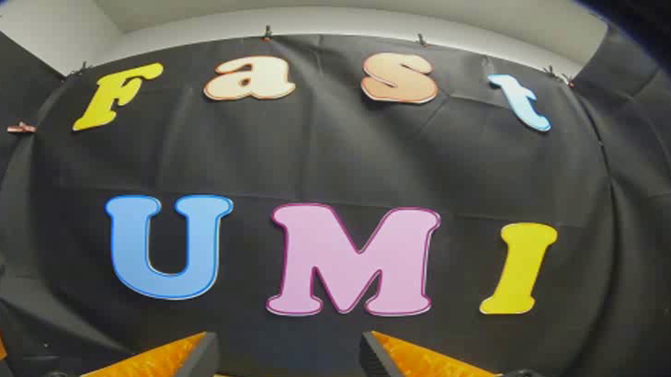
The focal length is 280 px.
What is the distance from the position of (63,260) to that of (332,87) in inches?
35.02

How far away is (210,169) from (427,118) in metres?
0.494

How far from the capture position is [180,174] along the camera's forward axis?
1.758 ft

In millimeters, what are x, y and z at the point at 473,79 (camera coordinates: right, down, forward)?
(397, -362, 623)

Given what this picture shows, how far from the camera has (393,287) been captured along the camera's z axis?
54.5 cm

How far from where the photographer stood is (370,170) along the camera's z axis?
56.7 cm

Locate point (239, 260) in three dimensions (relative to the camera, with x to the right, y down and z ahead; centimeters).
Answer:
(-19.3, 16.3, 52.2)

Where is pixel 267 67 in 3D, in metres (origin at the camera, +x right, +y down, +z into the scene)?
(-0.147, -0.344, 0.601)

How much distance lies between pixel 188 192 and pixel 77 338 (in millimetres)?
680

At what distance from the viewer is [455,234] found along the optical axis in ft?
1.862

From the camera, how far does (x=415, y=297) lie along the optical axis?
21.57 inches

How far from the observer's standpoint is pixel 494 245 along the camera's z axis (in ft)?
1.885

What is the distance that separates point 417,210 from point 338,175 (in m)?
0.183

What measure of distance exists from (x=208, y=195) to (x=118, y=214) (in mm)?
253

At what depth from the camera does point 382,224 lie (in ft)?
1.820

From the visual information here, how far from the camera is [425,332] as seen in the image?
546 millimetres

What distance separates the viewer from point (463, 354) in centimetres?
55.1

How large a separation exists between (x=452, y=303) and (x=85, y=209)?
38.17 inches
